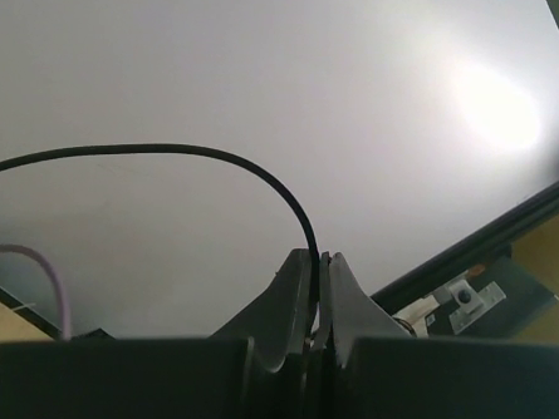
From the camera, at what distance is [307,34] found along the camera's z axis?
2.276 feet

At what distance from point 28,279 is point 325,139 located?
1.839ft

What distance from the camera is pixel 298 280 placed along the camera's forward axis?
112 mm

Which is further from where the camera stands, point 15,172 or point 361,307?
point 15,172

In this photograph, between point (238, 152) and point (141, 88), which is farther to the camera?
point (238, 152)

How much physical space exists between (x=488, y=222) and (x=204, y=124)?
20.89 inches

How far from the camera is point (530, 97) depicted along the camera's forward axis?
75.9cm

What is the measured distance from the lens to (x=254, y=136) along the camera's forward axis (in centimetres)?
76.4

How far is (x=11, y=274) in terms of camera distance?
0.86 meters

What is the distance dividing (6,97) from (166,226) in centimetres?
29.6

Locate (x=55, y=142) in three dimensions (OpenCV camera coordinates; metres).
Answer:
(-0.331, -0.100, 0.752)

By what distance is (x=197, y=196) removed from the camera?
810 mm

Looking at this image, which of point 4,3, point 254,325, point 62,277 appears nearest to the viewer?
point 254,325

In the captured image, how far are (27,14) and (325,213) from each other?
1.707 feet

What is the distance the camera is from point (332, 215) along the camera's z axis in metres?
0.84

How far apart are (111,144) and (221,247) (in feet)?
0.81

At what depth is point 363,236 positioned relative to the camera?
0.87m

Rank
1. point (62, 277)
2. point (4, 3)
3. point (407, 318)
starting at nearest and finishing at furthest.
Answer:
point (4, 3), point (62, 277), point (407, 318)

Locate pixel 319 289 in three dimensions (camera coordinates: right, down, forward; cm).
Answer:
(0.9, 1.7, 10.7)

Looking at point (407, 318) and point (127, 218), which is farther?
point (407, 318)

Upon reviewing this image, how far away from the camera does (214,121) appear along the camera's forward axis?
74.9 cm

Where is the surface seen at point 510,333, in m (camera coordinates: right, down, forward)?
(0.372, 0.199, 0.764)

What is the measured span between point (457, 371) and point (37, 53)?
0.77 meters
